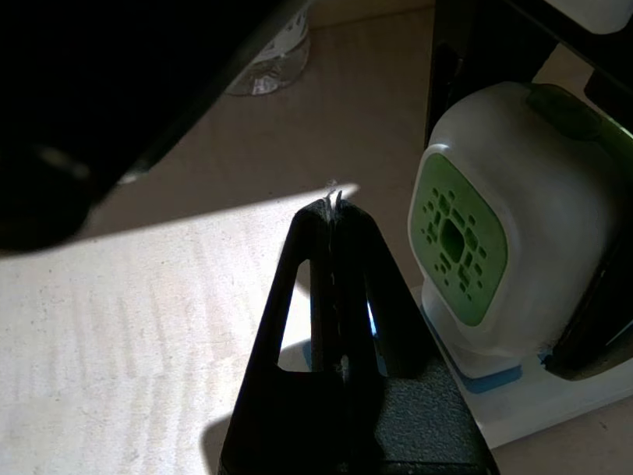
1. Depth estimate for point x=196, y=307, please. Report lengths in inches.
It's about 9 in away.
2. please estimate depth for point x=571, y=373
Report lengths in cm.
It's 12 cm away.
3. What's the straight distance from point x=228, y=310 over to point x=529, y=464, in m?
My estimate is 0.12 m.
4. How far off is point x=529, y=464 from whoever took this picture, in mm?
I'd say 170 mm.
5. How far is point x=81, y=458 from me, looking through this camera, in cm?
It's roughly 18 cm from the lens.
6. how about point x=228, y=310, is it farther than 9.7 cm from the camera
yes
